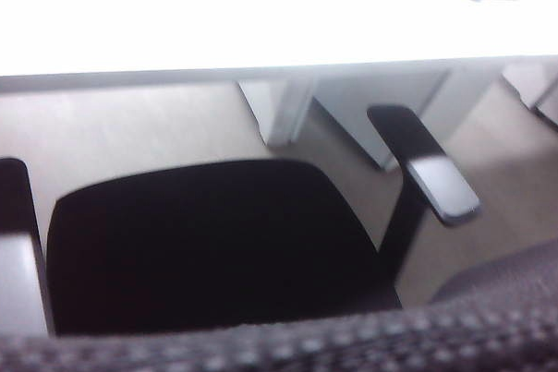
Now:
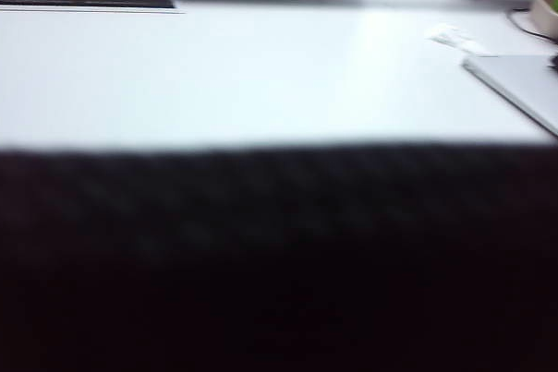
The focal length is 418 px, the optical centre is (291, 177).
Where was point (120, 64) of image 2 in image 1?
out of view
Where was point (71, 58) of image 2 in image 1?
out of view
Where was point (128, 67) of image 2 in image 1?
out of view
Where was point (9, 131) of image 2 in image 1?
out of view
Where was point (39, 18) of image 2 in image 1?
out of view
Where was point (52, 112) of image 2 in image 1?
out of view
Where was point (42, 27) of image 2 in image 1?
out of view
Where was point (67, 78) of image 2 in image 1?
out of view
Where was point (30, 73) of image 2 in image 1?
out of view
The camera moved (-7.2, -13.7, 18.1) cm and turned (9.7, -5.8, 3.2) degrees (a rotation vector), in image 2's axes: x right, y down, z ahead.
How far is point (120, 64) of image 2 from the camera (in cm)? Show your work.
Same point in image 1: out of view, so can't triangulate
Depth by eye ~ 48.0 cm
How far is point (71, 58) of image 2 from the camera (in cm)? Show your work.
Same point in image 1: out of view, so can't triangulate
Depth by eye ~ 47.1 cm
